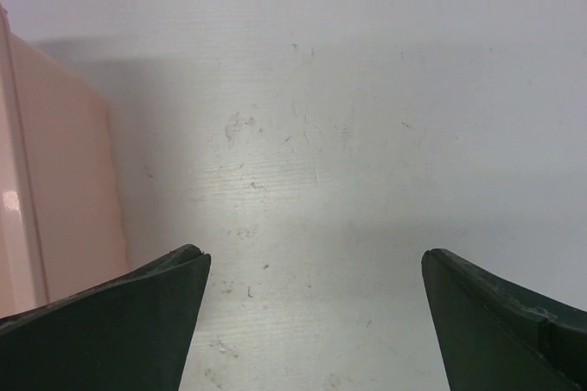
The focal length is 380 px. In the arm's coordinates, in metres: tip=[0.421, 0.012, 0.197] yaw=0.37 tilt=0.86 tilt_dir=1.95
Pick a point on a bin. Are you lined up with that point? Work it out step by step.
Bin: at (61, 191)
Spot straight below the gripper: (318, 224)
Gap right in the picture ≈ -0.161 m
Gap up in the picture ≈ 0.026 m
Picture right, in the arm's axes = (cos(yaw), sin(yaw)) = (cos(0.37), sin(0.37)) = (0.932, 0.362)
Picture up, in the arm's axes = (-sin(yaw), cos(yaw)) = (-0.362, 0.932)
Move = gap right × picture right + gap up × picture up = -0.161 × (0.932, 0.362) + 0.026 × (-0.362, 0.932) = (-0.159, -0.034) m
Target = tip + move = (0.421, 0.012) + (-0.159, -0.034) = (0.262, -0.022) m
Length of the move = √((-0.159)² + (-0.034)²) = 0.163 m
Lined up (within 0.02 m)? 0.163 ≥ 0.02, so no
